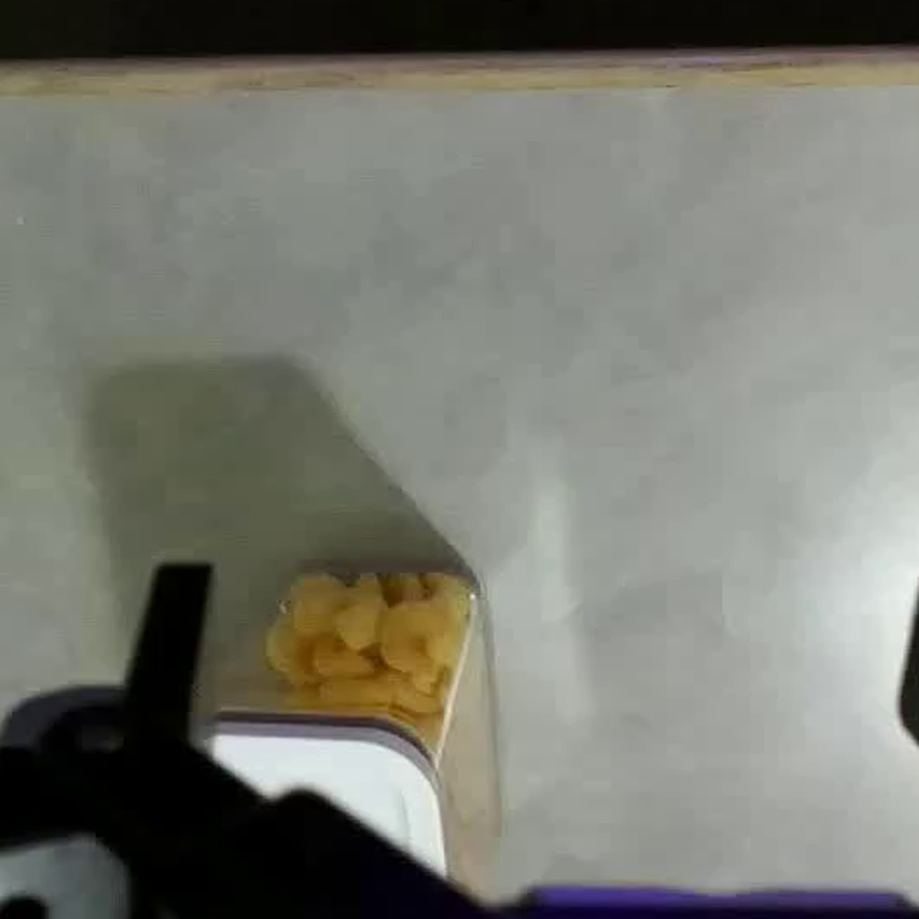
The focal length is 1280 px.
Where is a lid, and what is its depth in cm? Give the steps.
Pixel: (348, 766)
Opposite edges: (236, 721), (442, 815)
Size in the image = sqrt((442 - 236)^2 + (815 - 721)^2) = 226 px
Physical size ≈ 7.4 cm
Distance from the camera = focal length * physical size / size in the image = 1280 * 7.4 / 226 = 41.9 cm
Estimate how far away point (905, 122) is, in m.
0.458
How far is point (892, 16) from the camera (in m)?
1.071
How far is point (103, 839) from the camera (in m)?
0.106
